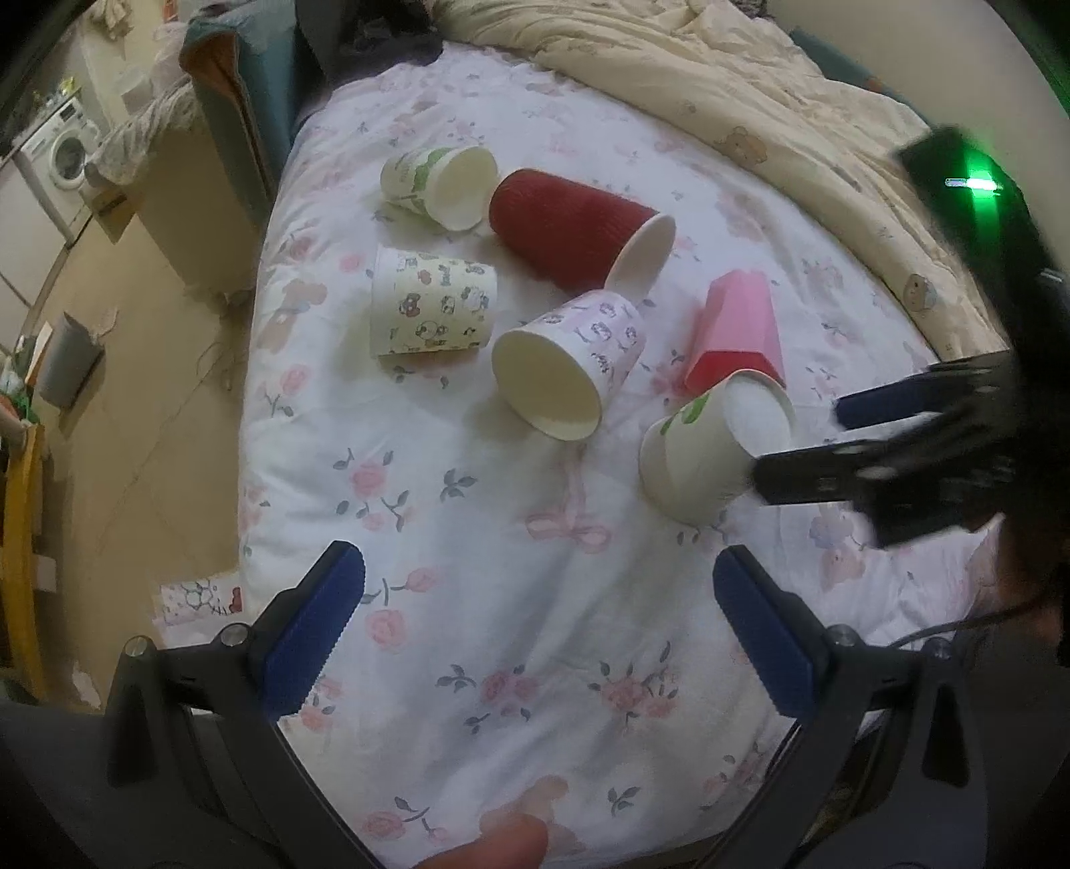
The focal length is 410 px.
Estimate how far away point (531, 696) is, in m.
0.184
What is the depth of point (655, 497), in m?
0.235
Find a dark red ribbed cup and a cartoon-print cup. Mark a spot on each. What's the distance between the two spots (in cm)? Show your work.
Dark red ribbed cup: pixel (570, 230), depth ≈ 24.0 cm
Cartoon-print cup: pixel (559, 369), depth ≈ 20.2 cm
Offset in the image plane ≈ 9.7 cm
Depth offset = 24.0 − 20.2 = 3.8 cm
Total distance = √(offset in the image plane² + depth offset²) = √(9.7² + 3.8²) = 10.4 cm
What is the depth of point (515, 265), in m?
0.295
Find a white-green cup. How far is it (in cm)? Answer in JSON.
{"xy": [447, 185], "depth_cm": 26.5}
